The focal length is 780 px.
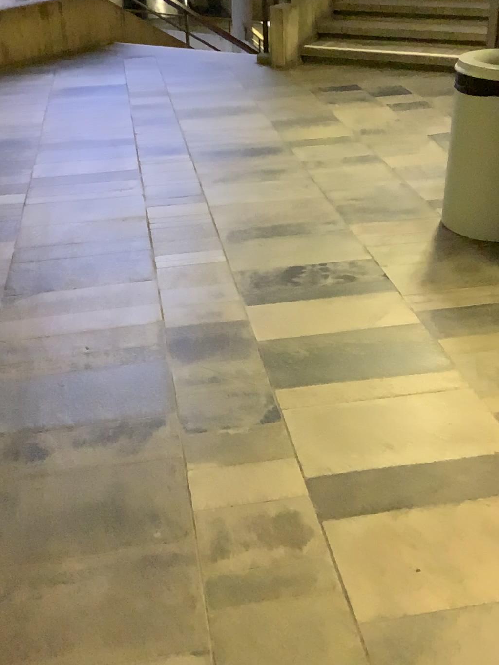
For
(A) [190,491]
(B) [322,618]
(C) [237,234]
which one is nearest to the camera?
(B) [322,618]

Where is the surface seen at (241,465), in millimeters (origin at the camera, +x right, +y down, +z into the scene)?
(-22, 357, 2128)

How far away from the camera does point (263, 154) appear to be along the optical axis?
4.44 meters

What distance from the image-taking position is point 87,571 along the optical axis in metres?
1.83

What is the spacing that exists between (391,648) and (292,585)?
251 millimetres

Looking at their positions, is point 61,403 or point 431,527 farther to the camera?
point 61,403

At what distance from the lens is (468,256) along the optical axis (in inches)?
127

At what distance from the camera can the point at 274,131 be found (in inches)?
188

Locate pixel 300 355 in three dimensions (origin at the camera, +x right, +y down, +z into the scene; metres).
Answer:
(0.17, 0.07, 2.59)

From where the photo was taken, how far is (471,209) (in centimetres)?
331

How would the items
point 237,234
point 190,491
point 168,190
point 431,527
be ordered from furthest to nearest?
point 168,190, point 237,234, point 190,491, point 431,527

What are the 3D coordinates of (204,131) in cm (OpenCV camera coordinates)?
(-28, -127, 483)

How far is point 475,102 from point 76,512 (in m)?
2.24

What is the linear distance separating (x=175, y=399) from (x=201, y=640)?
87 cm

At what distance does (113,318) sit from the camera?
284cm

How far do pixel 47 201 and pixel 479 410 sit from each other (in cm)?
250

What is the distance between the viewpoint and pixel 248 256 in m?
3.27

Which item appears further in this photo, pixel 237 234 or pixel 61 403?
pixel 237 234

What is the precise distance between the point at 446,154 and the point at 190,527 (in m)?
2.15

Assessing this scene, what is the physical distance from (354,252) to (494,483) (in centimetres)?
144

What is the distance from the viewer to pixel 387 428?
2250mm

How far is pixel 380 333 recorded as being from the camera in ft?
8.84
